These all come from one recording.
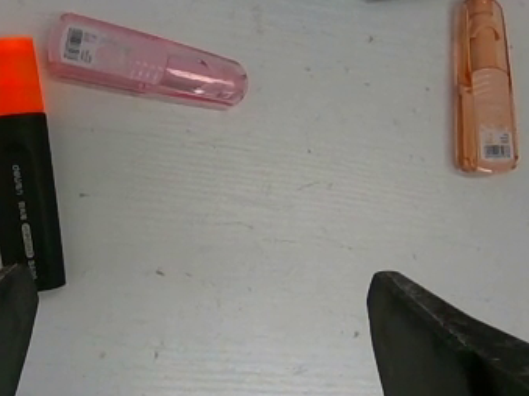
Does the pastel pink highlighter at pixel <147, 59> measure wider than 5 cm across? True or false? false
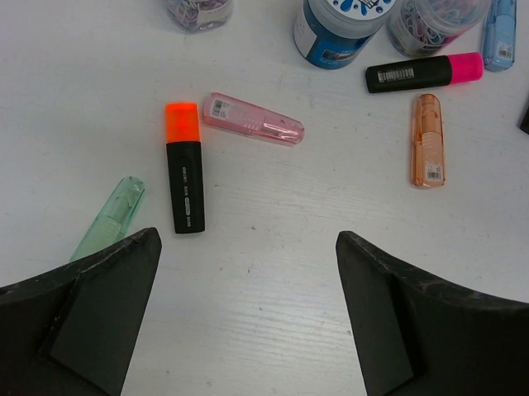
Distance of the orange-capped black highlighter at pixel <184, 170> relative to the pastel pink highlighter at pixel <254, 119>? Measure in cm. 7.0
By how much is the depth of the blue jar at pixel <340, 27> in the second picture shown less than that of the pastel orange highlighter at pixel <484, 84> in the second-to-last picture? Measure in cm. 5.3
